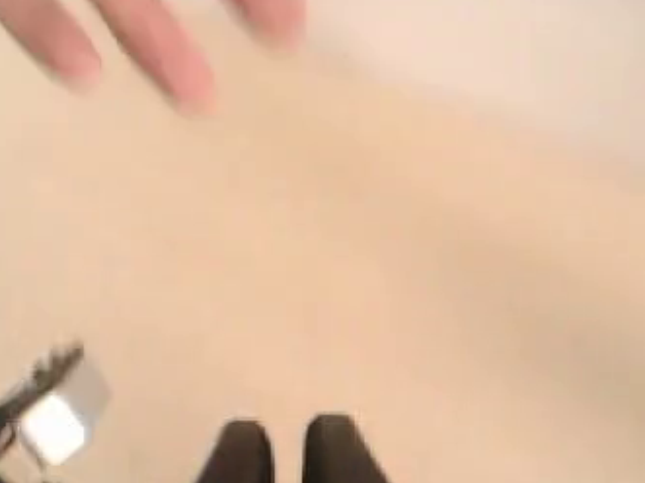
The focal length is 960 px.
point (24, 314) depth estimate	0.657 m
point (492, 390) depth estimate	0.564 m
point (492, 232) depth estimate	0.654 m
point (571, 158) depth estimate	0.670 m
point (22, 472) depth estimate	0.561 m
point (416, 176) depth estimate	0.705 m
